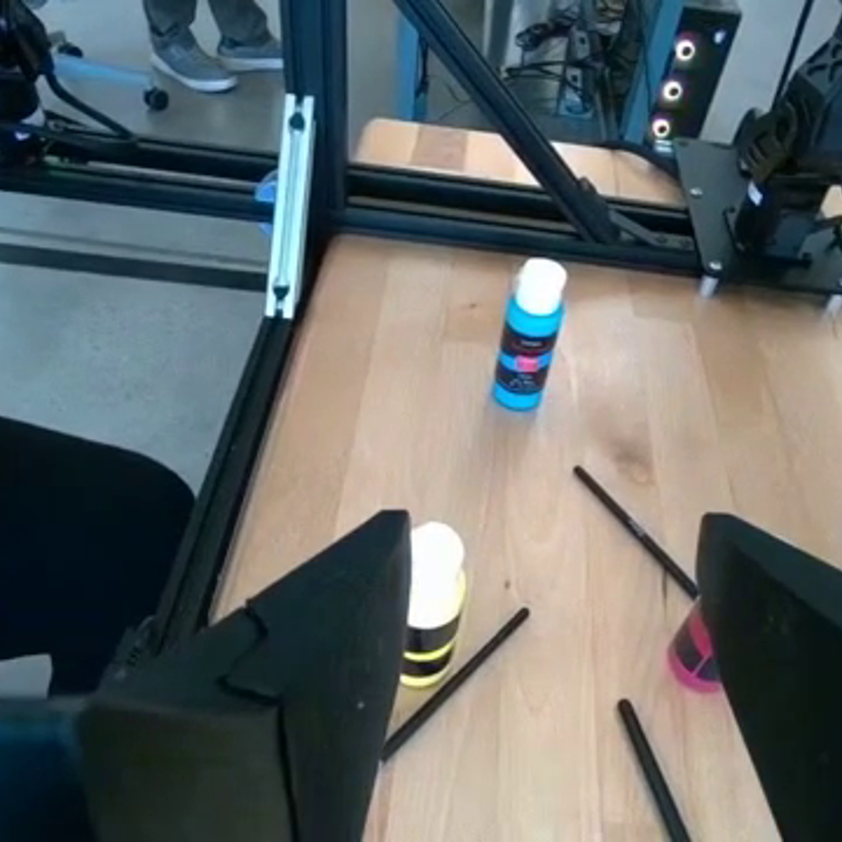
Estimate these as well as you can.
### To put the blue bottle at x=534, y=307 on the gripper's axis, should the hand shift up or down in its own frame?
down

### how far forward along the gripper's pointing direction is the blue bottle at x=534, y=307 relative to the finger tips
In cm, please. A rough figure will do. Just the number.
34

